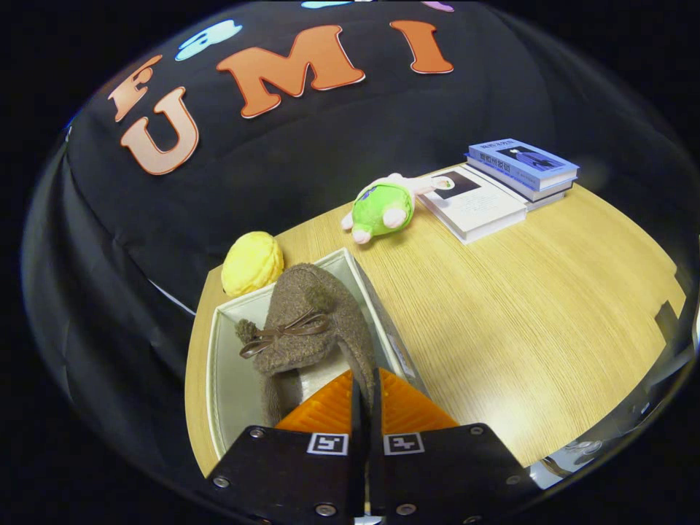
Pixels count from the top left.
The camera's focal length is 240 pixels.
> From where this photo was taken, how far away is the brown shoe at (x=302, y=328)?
147 mm.
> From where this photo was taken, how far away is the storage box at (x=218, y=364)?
212 mm.
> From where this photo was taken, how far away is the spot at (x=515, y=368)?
221 mm.
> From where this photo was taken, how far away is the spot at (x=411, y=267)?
420 mm.
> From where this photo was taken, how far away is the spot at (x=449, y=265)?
392 mm.
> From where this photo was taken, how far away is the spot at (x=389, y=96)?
525 mm.
